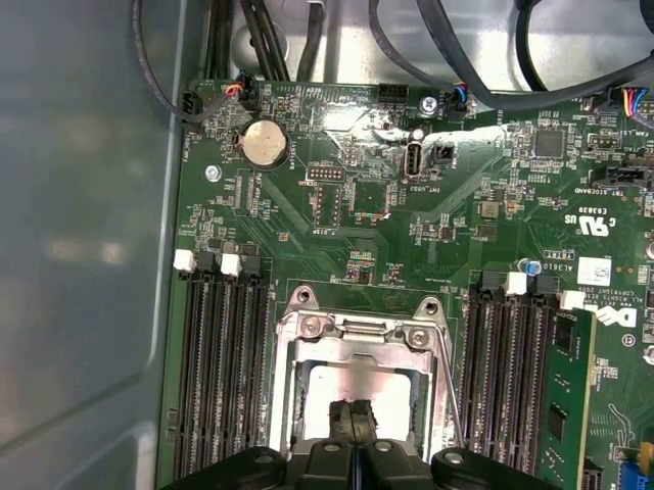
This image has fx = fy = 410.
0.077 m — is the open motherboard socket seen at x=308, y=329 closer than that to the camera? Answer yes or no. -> No
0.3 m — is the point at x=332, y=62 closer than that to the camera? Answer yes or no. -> Yes
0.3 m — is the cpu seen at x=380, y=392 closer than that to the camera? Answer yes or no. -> Yes
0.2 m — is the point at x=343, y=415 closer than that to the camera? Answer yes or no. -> Yes
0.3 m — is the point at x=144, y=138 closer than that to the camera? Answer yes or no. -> Yes
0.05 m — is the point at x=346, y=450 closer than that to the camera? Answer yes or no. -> No
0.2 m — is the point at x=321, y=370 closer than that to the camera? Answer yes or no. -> Yes
